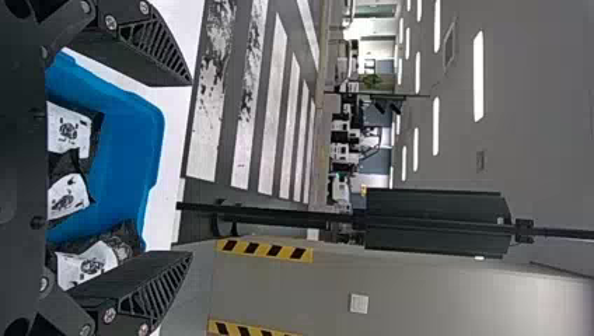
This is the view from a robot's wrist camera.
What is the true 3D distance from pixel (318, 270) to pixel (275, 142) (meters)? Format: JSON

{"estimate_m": 2.04}

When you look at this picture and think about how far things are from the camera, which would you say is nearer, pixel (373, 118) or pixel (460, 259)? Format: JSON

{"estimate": "pixel (460, 259)"}

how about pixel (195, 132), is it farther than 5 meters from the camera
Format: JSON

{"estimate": false}

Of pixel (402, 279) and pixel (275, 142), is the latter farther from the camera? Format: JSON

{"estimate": true}

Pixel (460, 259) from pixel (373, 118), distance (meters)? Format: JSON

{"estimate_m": 8.55}

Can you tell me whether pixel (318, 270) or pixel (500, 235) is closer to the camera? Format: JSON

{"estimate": "pixel (500, 235)"}

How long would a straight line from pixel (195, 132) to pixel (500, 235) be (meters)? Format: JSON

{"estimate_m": 1.89}

